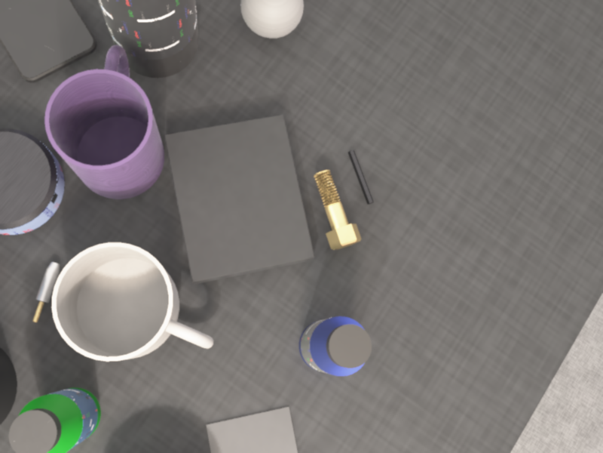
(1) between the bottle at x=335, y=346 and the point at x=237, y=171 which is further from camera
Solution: the point at x=237, y=171
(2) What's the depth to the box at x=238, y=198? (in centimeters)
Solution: 57.4 cm
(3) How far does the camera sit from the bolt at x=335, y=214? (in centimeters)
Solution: 58.4 cm
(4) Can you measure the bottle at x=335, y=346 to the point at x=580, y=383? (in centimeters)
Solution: 113.9 cm
